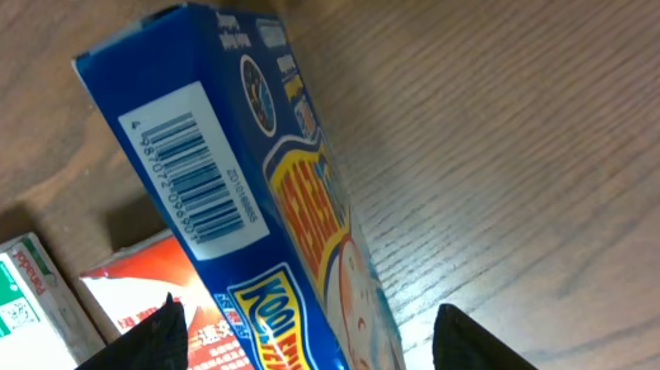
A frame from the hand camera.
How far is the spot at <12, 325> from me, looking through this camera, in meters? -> Maybe 0.179 m.
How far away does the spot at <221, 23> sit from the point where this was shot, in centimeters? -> 9.2 cm or so.
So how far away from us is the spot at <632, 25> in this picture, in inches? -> Roughly 6.9 in from the viewpoint.
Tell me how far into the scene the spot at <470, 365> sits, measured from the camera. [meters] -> That's 0.073 m.
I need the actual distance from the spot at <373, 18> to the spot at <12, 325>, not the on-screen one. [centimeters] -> It's about 21.0 cm.
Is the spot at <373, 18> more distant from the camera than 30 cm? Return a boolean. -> false
